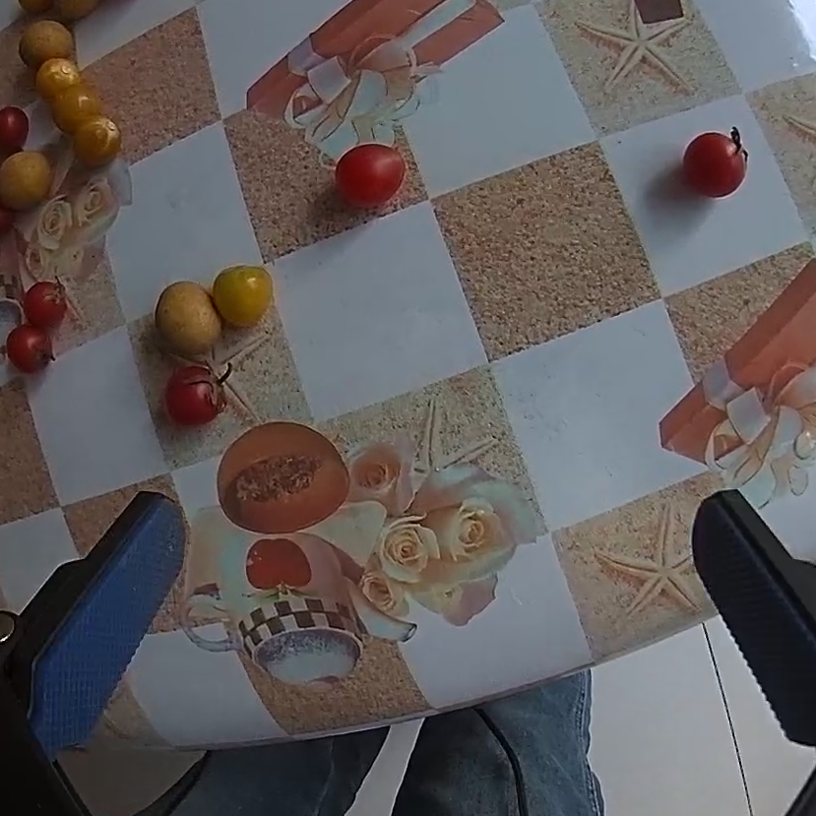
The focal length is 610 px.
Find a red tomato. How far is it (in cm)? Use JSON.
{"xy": [371, 170], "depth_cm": 20.4}
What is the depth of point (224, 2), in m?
0.229
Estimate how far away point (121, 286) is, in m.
0.227
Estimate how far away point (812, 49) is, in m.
0.202
